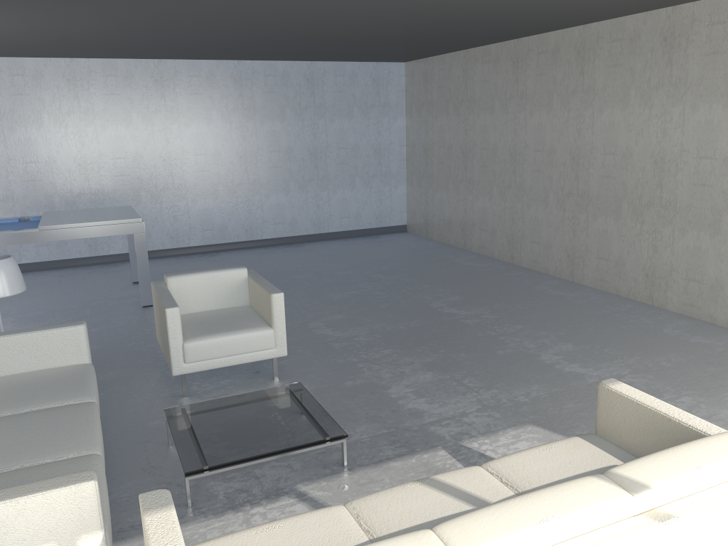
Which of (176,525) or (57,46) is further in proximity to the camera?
(57,46)

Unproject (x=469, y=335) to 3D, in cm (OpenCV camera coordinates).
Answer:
(83, 50, 497)

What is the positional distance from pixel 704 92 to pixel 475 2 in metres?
1.94

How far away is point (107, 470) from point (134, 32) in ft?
13.3

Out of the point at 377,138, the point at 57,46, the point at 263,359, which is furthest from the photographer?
the point at 377,138

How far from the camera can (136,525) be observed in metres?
2.71

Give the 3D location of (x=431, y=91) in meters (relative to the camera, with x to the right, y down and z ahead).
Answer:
(0.93, -2.48, 8.59)

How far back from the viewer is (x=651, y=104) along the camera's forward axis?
5.38m

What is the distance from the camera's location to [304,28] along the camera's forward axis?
570 centimetres

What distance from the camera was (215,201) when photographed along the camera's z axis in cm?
847

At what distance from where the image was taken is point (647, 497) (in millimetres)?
1730

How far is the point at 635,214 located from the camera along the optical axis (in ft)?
18.6

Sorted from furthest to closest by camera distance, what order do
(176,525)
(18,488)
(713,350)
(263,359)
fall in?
(713,350), (263,359), (18,488), (176,525)

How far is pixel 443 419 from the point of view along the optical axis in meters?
3.58

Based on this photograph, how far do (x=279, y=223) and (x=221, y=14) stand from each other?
4.23 m

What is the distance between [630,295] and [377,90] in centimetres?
489

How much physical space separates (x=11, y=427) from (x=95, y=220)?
3361 mm

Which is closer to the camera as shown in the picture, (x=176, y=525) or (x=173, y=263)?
(x=176, y=525)

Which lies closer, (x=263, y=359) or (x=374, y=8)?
(x=263, y=359)

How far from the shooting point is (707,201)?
5008mm

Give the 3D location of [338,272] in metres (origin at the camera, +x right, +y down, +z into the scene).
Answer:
(-0.30, 0.00, 7.21)

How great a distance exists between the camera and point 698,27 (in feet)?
16.1

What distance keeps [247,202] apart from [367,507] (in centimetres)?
691
